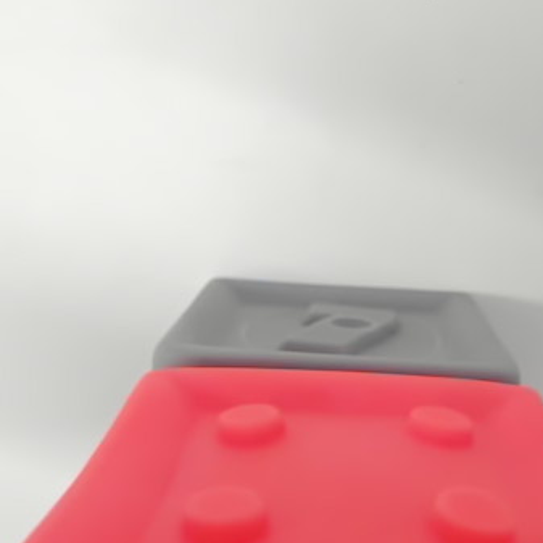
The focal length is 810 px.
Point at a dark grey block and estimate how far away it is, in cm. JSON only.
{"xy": [244, 323], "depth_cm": 14.4}
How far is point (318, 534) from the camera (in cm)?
7.4
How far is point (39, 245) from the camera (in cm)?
16.9
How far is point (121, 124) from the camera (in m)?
0.162
